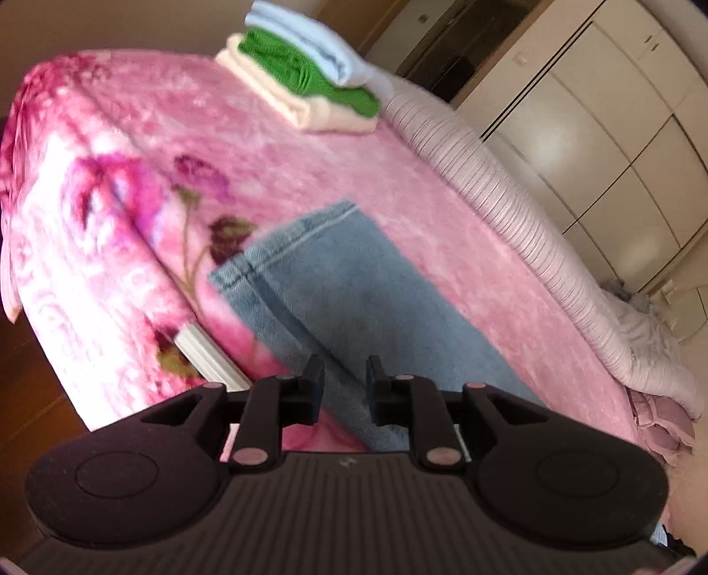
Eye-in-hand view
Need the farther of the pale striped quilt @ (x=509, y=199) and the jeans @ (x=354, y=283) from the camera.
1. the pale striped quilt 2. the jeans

1

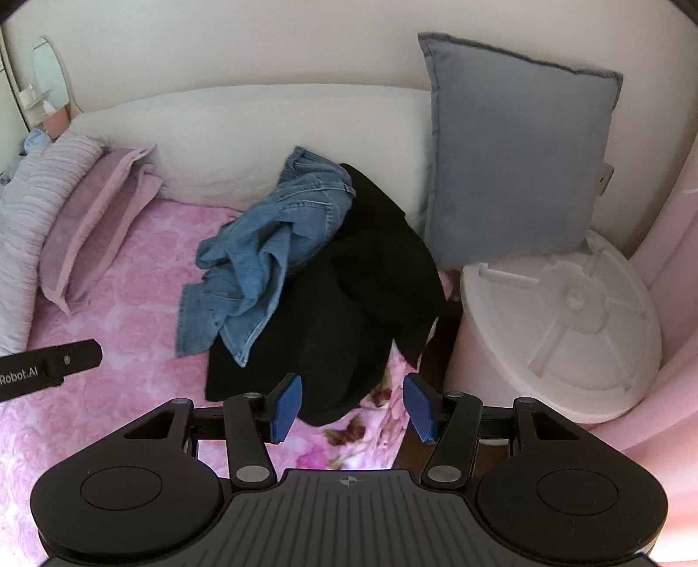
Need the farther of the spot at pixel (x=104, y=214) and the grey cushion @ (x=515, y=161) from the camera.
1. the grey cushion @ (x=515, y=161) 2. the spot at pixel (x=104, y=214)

2

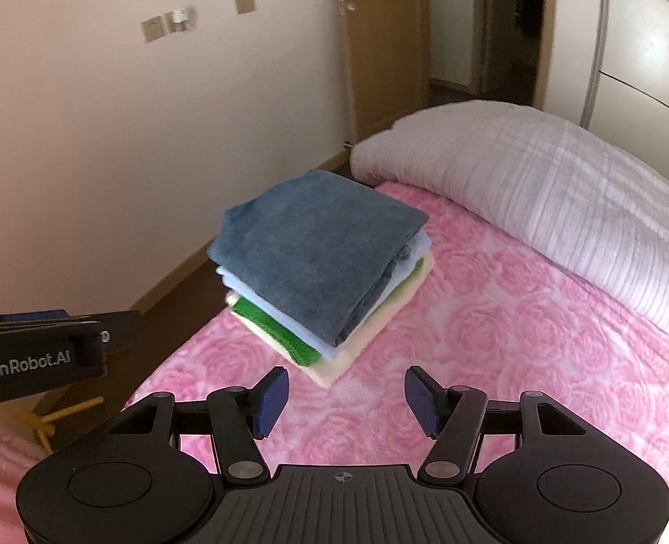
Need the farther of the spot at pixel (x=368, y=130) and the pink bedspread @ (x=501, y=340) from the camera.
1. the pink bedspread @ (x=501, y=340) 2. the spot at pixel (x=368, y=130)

2

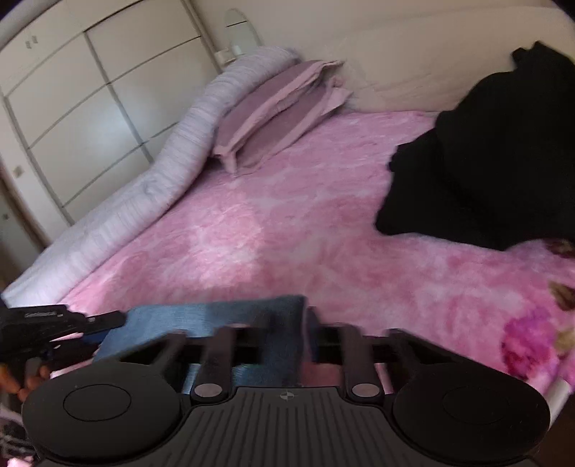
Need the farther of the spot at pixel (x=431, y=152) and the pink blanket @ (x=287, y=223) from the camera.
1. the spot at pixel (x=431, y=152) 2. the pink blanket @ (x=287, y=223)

2

